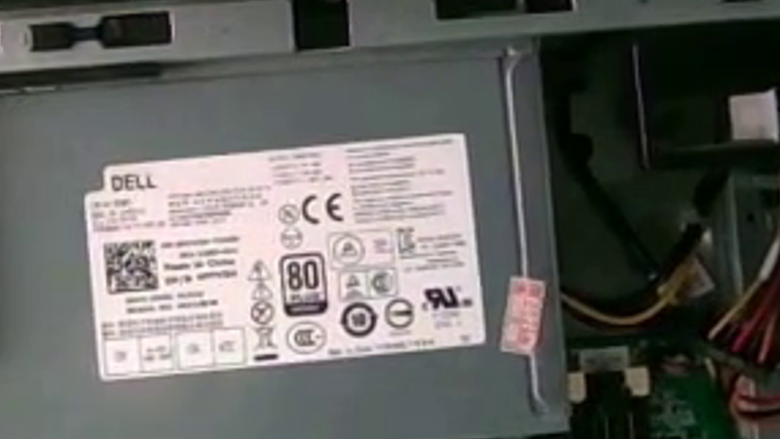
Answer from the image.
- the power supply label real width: 4 cm
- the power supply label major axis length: 8 cm
